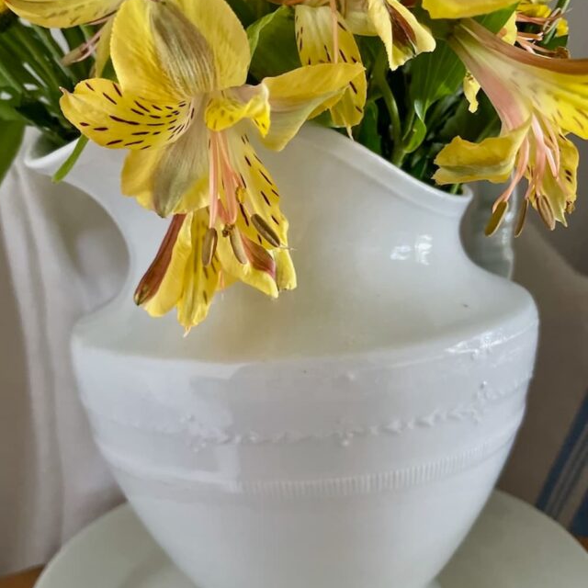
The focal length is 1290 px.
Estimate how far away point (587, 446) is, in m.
0.584
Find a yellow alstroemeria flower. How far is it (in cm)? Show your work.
Location: (202, 130)
Edge pixels: (163, 1), (244, 280)
Size in pixels = √((244 - 163)² + (280 - 1)²) = 291 px
Actual size ≈ 7.6 cm
Depth = focal length × actual size / size in pixels = 1290 × 7.6 / 291 = 33.7 cm
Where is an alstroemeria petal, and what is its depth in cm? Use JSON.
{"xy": [76, 3], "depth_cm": 34.7}
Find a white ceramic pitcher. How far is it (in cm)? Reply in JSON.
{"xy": [314, 421], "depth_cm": 38.8}
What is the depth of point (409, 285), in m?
0.406
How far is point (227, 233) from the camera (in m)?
0.347
